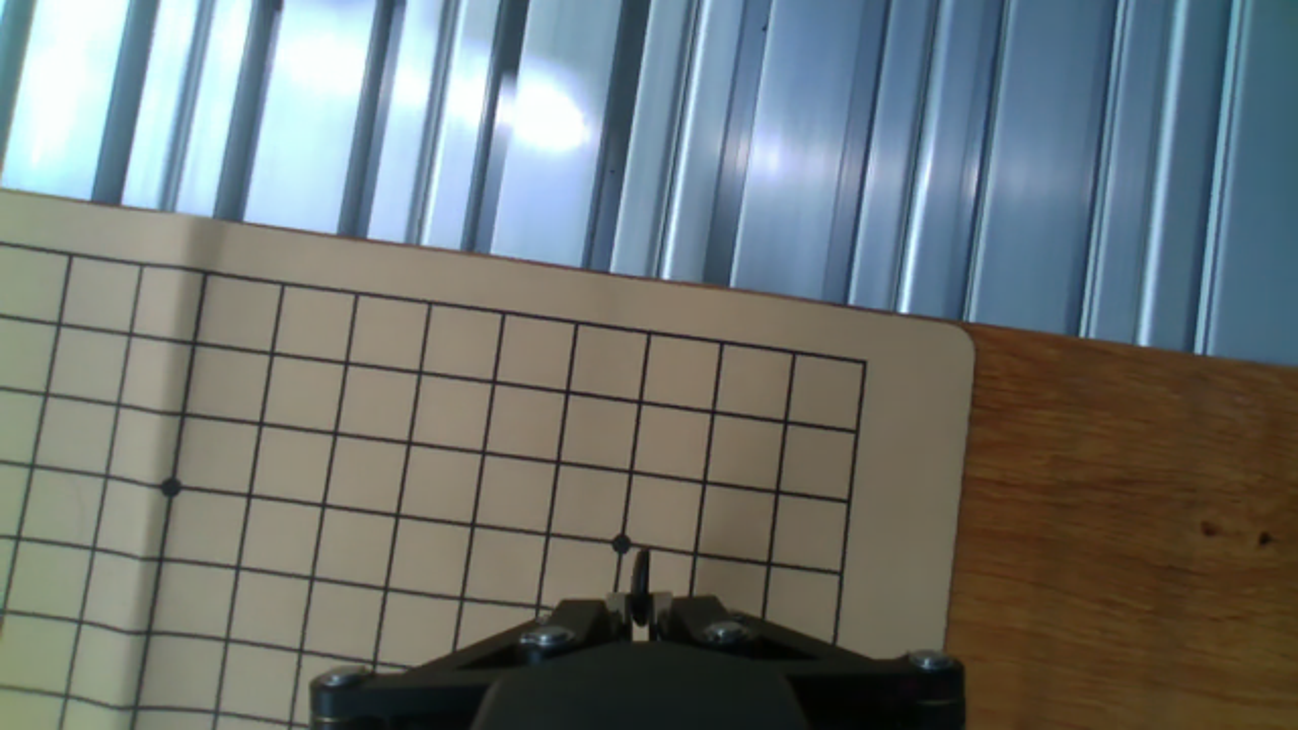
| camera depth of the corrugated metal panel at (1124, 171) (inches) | 12.2 |
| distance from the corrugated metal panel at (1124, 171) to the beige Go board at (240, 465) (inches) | 12.0 |
